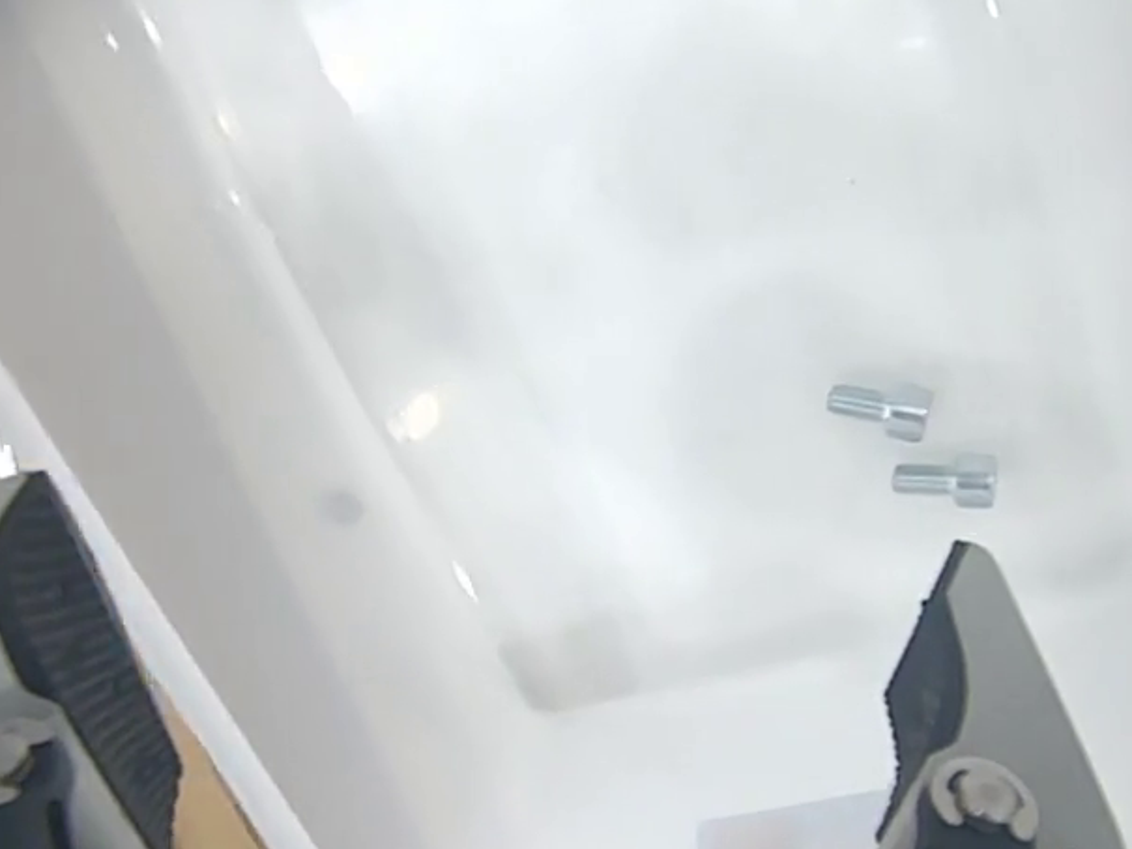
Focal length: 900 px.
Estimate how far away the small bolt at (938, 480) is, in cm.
19.2
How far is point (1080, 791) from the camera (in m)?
0.087
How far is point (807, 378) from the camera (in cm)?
20.3
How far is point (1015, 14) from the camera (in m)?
0.161
